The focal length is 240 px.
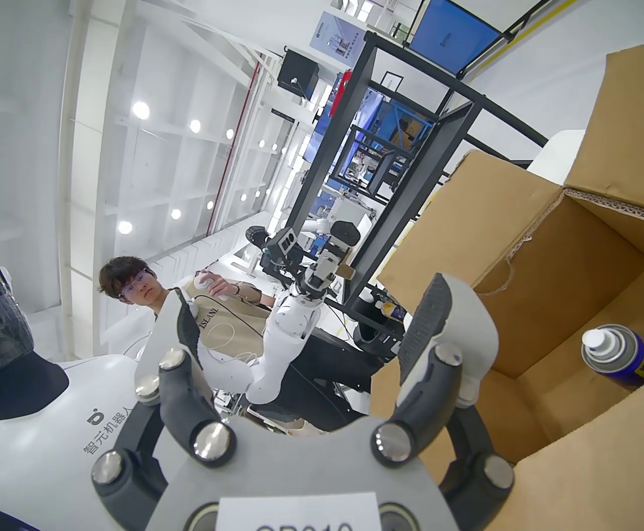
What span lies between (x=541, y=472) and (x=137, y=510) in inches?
9.07

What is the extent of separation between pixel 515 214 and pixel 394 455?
0.321m

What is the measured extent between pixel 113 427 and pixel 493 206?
1.929 ft

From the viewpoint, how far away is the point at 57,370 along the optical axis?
1.194 ft

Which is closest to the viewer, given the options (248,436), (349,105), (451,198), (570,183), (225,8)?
(248,436)

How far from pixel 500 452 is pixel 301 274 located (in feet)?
1.267

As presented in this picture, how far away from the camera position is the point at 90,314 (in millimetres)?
3218

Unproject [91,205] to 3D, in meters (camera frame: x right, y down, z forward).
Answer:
(-2.690, -0.759, 2.818)

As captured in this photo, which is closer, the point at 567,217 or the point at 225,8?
the point at 567,217

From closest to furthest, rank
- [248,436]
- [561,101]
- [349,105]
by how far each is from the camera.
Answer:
1. [248,436]
2. [349,105]
3. [561,101]

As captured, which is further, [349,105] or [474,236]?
[349,105]

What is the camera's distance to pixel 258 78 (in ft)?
14.964

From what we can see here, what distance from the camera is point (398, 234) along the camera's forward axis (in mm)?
784

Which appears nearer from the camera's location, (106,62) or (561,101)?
(561,101)

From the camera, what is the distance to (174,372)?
0.245ft

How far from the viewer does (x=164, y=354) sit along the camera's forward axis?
3.22 inches

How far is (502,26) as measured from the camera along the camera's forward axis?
2247mm

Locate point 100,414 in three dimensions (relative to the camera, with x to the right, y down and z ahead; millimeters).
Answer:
(-302, 205, 331)

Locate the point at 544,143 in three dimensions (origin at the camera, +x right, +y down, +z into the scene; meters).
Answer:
(0.650, -0.354, 0.627)

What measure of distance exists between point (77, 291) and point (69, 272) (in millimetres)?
266

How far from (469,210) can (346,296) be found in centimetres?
70.0

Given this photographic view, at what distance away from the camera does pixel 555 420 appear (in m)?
0.272

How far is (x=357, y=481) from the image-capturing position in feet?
0.177
